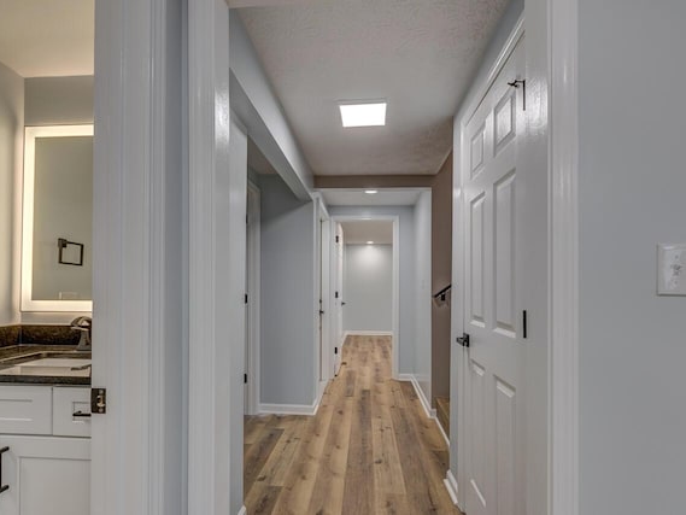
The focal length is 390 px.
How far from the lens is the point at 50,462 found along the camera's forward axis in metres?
1.25

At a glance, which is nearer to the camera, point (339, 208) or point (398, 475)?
point (398, 475)

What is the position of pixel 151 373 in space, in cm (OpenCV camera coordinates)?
(-46, 28, 93)

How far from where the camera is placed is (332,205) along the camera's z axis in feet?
16.1

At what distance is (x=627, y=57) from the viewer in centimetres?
92

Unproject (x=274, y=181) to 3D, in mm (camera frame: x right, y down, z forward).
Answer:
(-659, -728, 3739)

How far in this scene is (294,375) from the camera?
11.9 feet

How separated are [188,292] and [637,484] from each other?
1.18 meters

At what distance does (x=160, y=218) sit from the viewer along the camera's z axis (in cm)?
95

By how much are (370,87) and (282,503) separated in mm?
2370

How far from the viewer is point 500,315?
1563 millimetres

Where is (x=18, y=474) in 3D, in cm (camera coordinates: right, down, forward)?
(-105, 70, 126)

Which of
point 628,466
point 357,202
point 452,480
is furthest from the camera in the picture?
point 357,202

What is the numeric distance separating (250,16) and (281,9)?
0.49 feet

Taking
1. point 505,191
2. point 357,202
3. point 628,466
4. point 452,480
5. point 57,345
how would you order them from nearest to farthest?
point 628,466 → point 505,191 → point 57,345 → point 452,480 → point 357,202

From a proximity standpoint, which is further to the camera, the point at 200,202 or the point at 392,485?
the point at 392,485

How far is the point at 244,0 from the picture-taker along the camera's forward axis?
114cm

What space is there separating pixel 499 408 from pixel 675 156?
1.08m

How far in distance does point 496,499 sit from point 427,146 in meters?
2.44

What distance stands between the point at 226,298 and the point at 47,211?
1.44m

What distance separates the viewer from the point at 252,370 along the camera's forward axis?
362cm

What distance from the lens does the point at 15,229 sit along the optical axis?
1912mm

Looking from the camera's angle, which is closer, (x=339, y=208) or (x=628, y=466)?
(x=628, y=466)
